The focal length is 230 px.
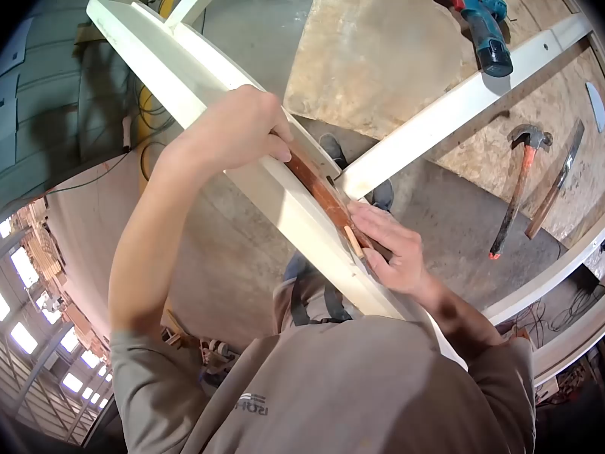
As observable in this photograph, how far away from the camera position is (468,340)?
280mm

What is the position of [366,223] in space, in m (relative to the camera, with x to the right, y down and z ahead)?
(0.080, -0.005, 0.285)

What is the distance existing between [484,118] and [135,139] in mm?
2127

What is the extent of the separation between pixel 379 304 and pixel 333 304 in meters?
0.130

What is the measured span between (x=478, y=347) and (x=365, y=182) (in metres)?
0.336

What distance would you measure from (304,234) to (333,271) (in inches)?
2.40

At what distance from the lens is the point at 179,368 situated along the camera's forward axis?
21.6 centimetres

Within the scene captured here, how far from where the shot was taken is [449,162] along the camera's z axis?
307mm

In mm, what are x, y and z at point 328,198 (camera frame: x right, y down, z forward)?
(32, -35, 285)

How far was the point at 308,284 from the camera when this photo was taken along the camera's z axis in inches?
20.91

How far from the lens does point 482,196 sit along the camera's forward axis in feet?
3.566

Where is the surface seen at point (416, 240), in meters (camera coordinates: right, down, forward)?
(0.151, 0.018, 0.284)

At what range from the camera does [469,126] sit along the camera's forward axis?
27.0 cm

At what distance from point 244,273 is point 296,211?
5.476ft

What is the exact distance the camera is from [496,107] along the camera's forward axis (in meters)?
0.238

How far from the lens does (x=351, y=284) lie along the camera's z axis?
0.291 metres

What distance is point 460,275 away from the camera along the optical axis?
1333 mm

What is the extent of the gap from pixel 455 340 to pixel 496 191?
273mm
